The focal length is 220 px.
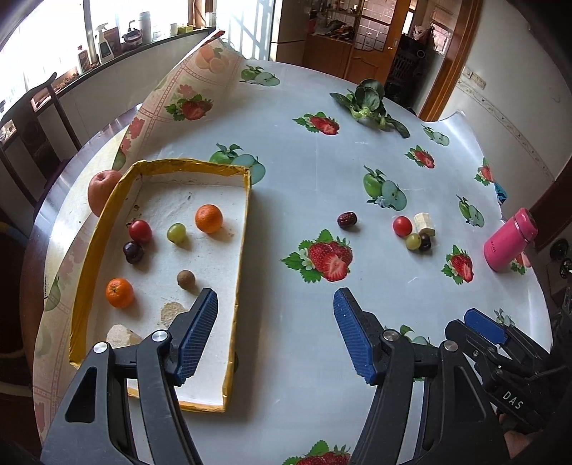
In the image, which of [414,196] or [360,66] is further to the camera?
[360,66]

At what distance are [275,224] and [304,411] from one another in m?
0.234

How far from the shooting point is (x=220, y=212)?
0.266 m

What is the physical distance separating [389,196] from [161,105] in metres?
0.452

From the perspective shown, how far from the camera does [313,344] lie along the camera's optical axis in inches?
8.57

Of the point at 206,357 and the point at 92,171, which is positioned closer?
the point at 206,357

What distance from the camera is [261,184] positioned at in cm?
32.3

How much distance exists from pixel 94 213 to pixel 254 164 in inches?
10.43

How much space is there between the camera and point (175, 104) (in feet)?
1.134

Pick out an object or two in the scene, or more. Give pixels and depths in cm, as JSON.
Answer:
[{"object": "shallow yellow-rimmed white tray", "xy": [89, 258], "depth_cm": 19.5}, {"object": "big red apple", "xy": [102, 190], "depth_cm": 23.1}]

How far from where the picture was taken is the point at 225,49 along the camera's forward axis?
37.3cm

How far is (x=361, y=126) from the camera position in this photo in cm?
41.0

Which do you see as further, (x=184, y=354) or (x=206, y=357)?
(x=206, y=357)

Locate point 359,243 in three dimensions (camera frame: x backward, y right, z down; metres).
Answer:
(-0.292, 0.117, 0.013)

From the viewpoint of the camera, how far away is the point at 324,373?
19.9 cm

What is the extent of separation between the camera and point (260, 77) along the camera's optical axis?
410 mm

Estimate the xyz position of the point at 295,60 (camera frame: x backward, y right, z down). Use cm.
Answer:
(-138.1, 16.9, -142.5)

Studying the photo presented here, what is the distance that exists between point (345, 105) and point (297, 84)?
0.397ft
